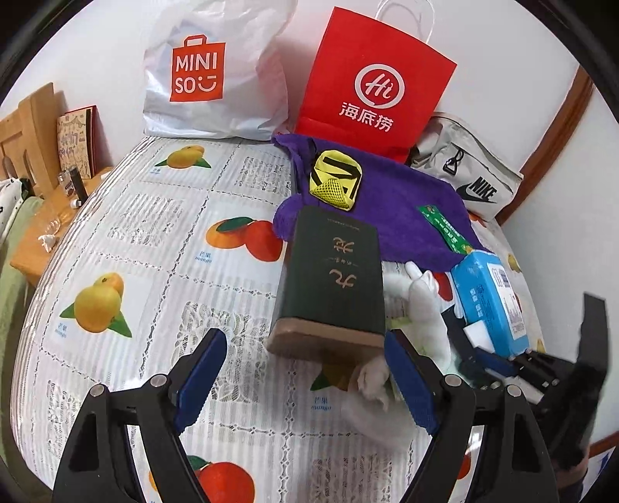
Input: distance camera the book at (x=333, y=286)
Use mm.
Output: 167 mm.
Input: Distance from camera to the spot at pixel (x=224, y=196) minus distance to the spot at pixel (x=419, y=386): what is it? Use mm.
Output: 197 mm.
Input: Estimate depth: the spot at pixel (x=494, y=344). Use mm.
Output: 221 mm.
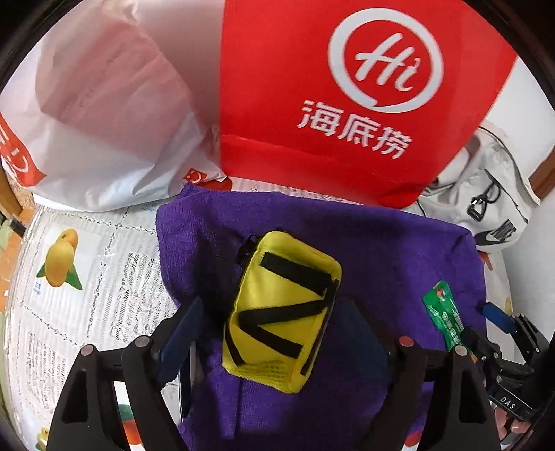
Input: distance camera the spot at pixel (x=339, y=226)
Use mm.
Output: 181 mm.
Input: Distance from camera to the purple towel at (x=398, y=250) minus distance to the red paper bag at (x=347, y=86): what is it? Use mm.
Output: 90 mm.
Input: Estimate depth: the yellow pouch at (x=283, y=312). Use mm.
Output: 137 mm.
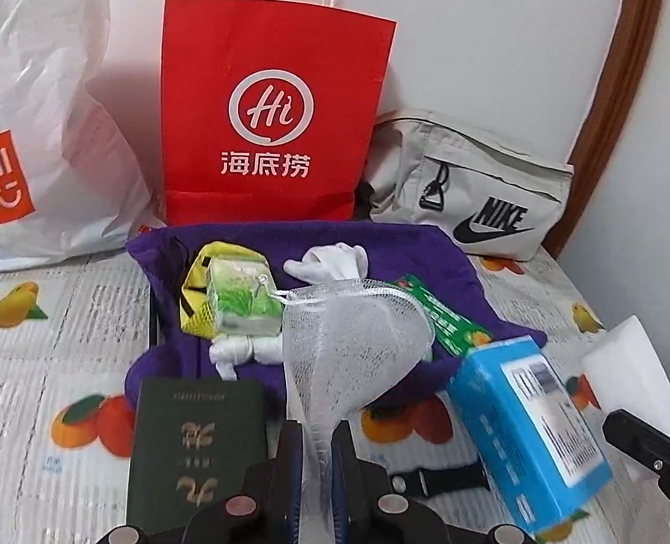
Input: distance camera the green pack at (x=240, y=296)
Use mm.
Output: 279 mm.
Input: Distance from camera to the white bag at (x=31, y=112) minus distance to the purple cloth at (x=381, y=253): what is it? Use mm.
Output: -238 mm.
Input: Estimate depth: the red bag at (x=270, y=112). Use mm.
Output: 363 mm.
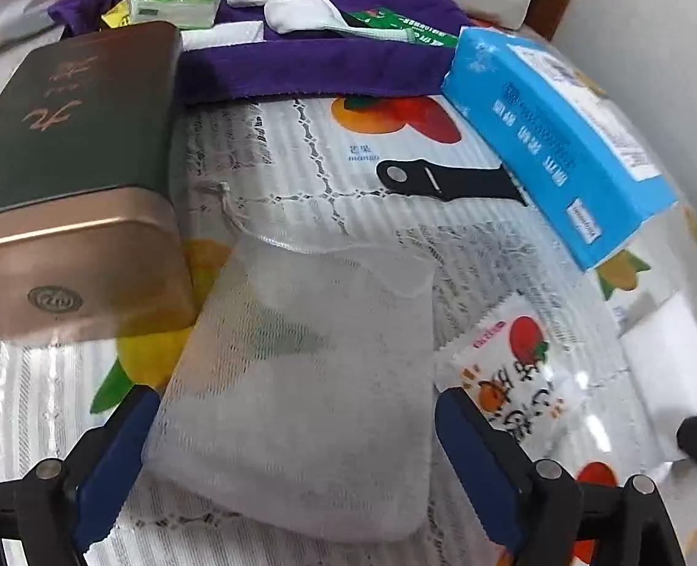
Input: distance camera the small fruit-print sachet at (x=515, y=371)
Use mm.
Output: 140 mm.
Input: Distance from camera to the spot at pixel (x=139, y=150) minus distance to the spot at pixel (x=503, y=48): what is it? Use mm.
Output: -103 mm.
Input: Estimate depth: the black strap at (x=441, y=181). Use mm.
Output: 192 mm.
